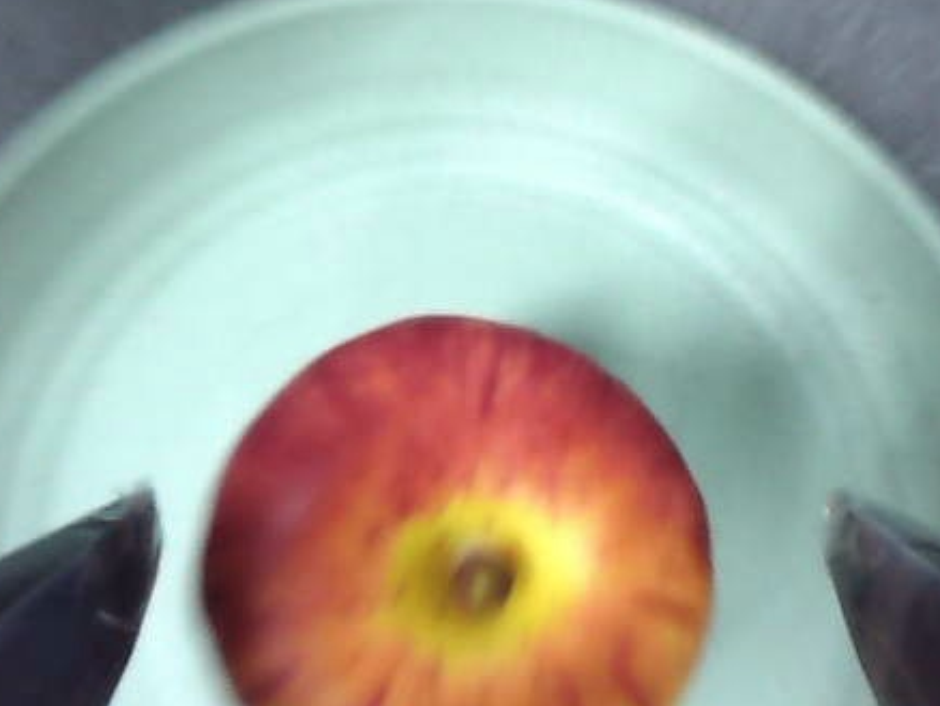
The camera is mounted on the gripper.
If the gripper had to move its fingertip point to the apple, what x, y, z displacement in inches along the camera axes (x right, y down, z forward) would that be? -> [-0.2, 0.1, -0.9]
